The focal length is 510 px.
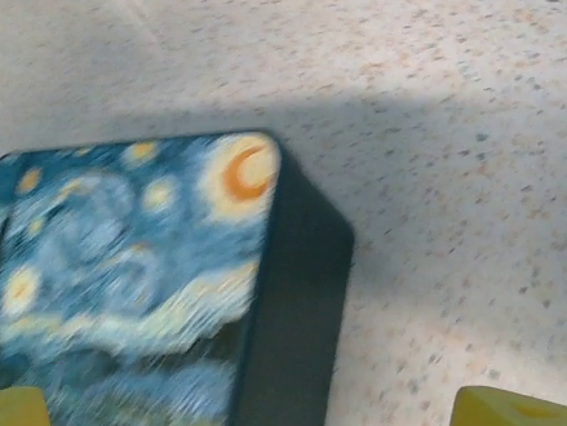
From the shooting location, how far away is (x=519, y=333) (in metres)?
0.184

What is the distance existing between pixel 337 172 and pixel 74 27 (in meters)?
0.297

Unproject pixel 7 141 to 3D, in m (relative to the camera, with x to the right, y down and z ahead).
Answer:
(-0.225, -0.059, 0.394)

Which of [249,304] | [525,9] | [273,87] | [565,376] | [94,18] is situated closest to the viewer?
[249,304]

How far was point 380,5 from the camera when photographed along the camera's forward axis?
0.891ft

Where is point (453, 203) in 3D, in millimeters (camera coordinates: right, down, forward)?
(69, -4, 213)

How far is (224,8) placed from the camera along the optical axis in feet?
1.086

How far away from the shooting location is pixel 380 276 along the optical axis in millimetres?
214

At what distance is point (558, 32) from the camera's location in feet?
0.727

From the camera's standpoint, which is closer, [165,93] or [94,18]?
[165,93]

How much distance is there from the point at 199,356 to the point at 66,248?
0.270 feet

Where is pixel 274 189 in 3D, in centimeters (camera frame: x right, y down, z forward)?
(-0.3, -0.7, 16.1)

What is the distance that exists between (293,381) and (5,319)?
0.120m

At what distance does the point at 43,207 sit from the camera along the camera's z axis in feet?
0.699

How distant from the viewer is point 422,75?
9.57 inches

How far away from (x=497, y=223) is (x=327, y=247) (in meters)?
0.067

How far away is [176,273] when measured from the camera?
166 millimetres

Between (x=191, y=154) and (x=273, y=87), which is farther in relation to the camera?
(x=273, y=87)

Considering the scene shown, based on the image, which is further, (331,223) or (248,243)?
(331,223)

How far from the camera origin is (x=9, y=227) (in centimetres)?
21.9

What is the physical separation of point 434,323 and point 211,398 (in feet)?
0.316

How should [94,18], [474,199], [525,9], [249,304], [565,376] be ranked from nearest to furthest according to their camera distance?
[249,304] → [565,376] → [474,199] → [525,9] → [94,18]

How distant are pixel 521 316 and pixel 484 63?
0.112 metres
